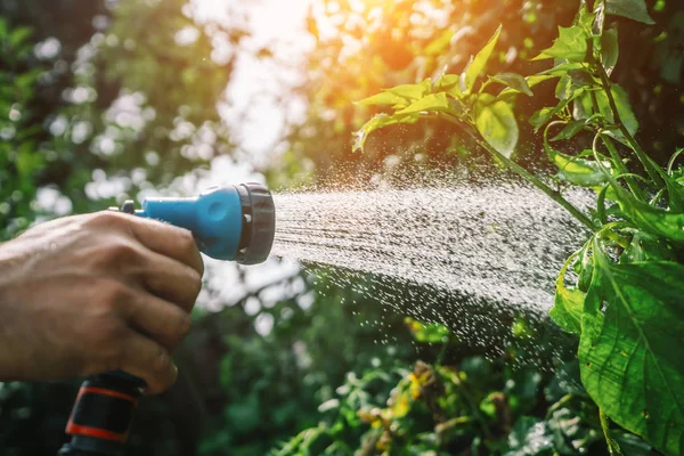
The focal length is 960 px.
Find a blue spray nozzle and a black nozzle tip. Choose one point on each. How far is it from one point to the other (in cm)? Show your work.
Blue spray nozzle: pixel (222, 220), depth ≈ 73.8 cm
Black nozzle tip: pixel (255, 224), depth ≈ 74.6 cm
Gap in the image plane ≈ 2.5 cm
Depth gap = 74.6 − 73.8 = 0.8 cm
Distance = √(gap in the image plane² + depth gap²) = √(2.5² + 0.8²) = 2.6 cm
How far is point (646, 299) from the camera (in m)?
0.523
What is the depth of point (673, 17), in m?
0.753
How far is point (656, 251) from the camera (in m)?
0.543
